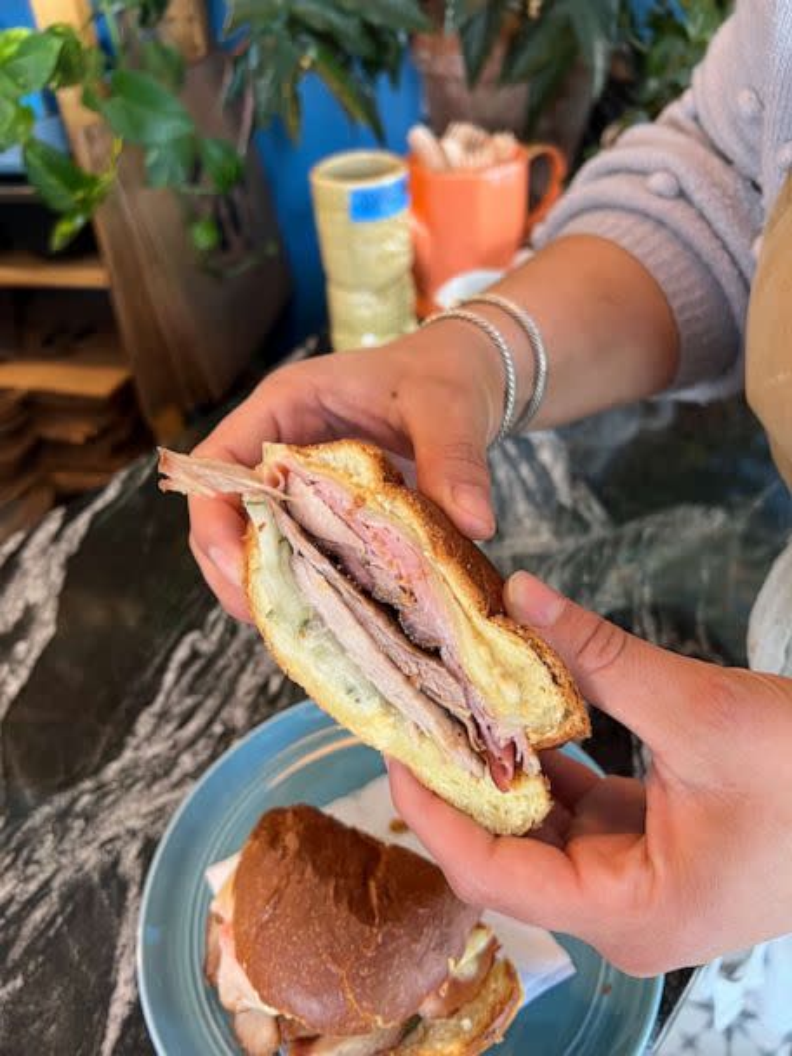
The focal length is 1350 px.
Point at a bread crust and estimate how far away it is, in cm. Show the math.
Pixel: (440, 551)
Opposite edges: (329, 443), (589, 735)
Apparent size = √((589 − 329)² + (735 − 443)²) = 391 px
Physical size ≈ 9.6 cm
Depth = focal length × physical size / apparent size = 1350 × 9.6 / 391 = 33.1 cm
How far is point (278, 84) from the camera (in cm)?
60.4
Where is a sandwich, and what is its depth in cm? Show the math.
Pixel: (396, 626)
Opposite edges: (171, 452), (549, 806)
Apparent size = √((549 − 171)² + (806 − 452)²) = 518 px
Physical size ≈ 13.3 cm
Depth = focal length × physical size / apparent size = 1350 × 13.3 / 518 = 34.7 cm
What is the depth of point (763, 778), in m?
0.30
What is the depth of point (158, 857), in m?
0.40
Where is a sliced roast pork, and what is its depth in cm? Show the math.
Pixel: (358, 605)
Opposite edges: (171, 452), (528, 772)
Apparent size = √((528 − 171)² + (772 − 452)²) = 479 px
Physical size ≈ 12.4 cm
Depth = focal length × physical size / apparent size = 1350 × 12.4 / 479 = 34.9 cm
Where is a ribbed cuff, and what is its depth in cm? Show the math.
Pixel: (683, 299)
Opposite edges: (607, 209), (740, 386)
Apparent size = √((740 − 607)² + (386 − 209)²) = 221 px
Physical size ≈ 7.6 cm
Depth = focal length × physical size / apparent size = 1350 × 7.6 / 221 = 46.4 cm
